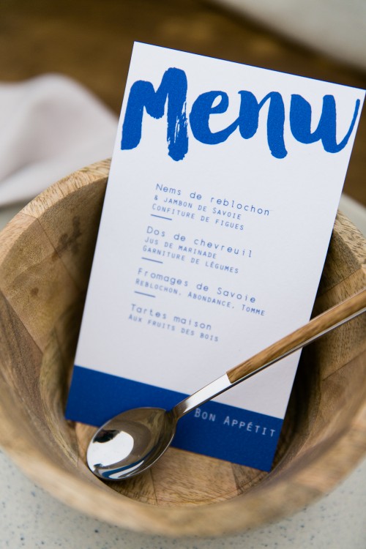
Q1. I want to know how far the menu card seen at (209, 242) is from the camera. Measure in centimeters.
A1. 41.2 cm

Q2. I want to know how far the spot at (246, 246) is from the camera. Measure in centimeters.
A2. 41.0 cm

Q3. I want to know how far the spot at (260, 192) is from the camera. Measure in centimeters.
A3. 40.7 cm

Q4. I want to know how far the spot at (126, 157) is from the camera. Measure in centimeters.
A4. 41.2 cm

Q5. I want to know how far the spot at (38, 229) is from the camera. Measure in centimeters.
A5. 39.1 cm

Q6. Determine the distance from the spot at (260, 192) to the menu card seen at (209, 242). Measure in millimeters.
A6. 33 mm

